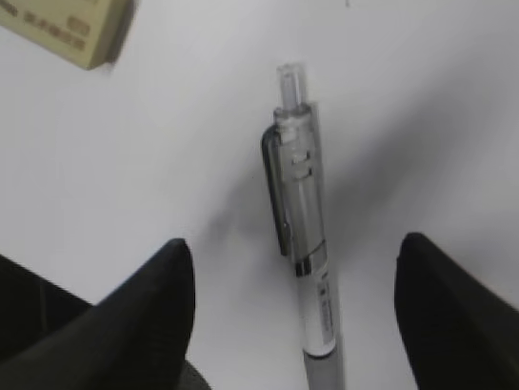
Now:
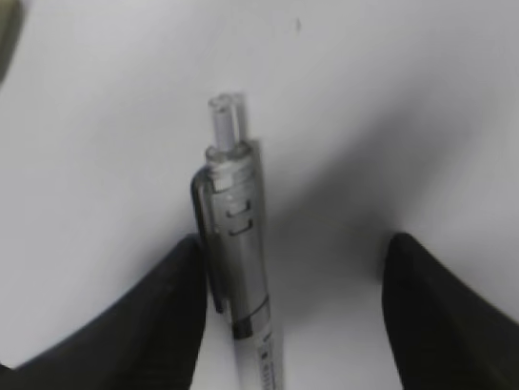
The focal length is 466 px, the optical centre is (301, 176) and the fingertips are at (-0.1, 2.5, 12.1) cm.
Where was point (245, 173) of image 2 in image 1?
[305, 127]
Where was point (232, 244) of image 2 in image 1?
[295, 189]
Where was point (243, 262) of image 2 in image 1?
[303, 206]
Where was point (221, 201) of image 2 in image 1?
[286, 152]
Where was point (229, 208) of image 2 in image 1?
[292, 157]
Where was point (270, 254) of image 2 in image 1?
[326, 204]
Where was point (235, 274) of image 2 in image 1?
[297, 217]
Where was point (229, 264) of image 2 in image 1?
[292, 208]
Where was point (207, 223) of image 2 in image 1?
[274, 173]
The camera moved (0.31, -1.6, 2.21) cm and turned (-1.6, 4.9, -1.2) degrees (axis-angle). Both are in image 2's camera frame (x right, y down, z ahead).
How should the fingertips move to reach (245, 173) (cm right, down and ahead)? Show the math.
Match in image 1: (305, 127)
Lens distortion: small
With the camera's turn undone = (305, 127) rotated by (1.6, -4.9, 1.2) degrees = (266, 113)
Parallax in y = 113 − 173 = -60 px
Pixels from centre = 113 − 176 = -63 px
Depth = (focal length × move down − pixels from centre × move ahead) ÷ parallax = (466 × (-1.6) − (-63) × 2.21) ÷ (-60) = (-745.6 − (-139.23)) ÷ (-60) = -606.37 ÷ (-60) = 10.1 cm
Right of the camera = (x − centre x) × depth ÷ focal length = (245 − 301) × 10.1 ÷ 466 = -1.2 cm
Down from the camera = (y − centre y) × depth ÷ focal length = (173 − 176) × 10.1 ÷ 466 = -0.1 cm
Offset = (right, down, depth) − fingertips = (-1.2, -0.1, 10.1) − (-0.1, 2.5, 12.1) = (-1.1, -2.6, -2.0) cm
Is that point where the fingertips would close? no
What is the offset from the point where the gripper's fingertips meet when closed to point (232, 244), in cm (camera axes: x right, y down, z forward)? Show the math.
Match in image 1: (295, 189)
Lens distortion: small
With the camera's turn undone = (295, 189) rotated by (1.6, -4.9, 1.2) degrees = (255, 175)
Parallax in y = 175 − 244 = -69 px
Pixels from centre = 175 − 176 = -1 px
Depth = (focal length × move down − pixels from centre × move ahead) ÷ parallax = (466 × (-1.6) − (-1) × 2.21) ÷ (-69) = (-745.6 − (-2.21)) ÷ (-69) = -743.39 ÷ (-69) = 10.8 cm
Right of the camera = (x − centre x) × depth ÷ focal length = (232 − 301) × 10.8 ÷ 466 = -1.6 cm
Down from the camera = (y − centre y) × depth ÷ focal length = (244 − 176) × 10.8 ÷ 466 = 1.6 cm
Offset = (right, down, depth) − fingertips = (-1.6, 1.6, 10.8) − (-0.1, 2.5, 12.1) = (-1.5, -0.9, -1.3) cm
Is that point where the fingertips would close? maybe
